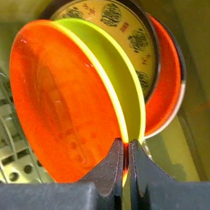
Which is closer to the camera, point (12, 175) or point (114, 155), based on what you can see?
point (114, 155)

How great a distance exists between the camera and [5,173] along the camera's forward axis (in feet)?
0.80

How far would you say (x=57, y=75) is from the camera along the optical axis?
18.7cm

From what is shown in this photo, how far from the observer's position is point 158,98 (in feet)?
0.79

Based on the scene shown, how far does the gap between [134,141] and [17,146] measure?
0.550ft

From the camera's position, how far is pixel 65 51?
0.16m

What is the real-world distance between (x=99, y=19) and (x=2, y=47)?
0.377 feet

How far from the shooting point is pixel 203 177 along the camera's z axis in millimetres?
265

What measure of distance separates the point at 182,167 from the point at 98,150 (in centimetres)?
15.1

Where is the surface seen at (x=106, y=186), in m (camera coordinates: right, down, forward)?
(0.001, 0.027, 0.074)

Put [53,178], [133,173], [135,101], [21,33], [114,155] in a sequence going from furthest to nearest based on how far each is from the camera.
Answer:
1. [53,178]
2. [21,33]
3. [135,101]
4. [114,155]
5. [133,173]

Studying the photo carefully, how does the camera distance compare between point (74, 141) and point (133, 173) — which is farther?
point (74, 141)

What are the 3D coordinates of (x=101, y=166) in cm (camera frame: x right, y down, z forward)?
(-0.1, 2.6, 9.6)

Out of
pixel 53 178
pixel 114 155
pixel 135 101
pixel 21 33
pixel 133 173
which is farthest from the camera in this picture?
pixel 53 178

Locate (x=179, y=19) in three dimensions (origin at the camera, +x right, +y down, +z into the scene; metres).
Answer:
(0.078, -0.090, 0.231)

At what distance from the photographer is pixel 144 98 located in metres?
0.24

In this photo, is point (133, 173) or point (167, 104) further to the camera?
point (167, 104)

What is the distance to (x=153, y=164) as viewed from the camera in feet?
0.32

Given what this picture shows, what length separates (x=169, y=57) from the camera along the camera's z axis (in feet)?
0.74

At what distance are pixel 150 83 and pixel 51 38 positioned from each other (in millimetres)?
117

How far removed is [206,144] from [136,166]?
0.19 m

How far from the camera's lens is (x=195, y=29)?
0.22m

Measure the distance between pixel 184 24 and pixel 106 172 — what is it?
0.20 metres
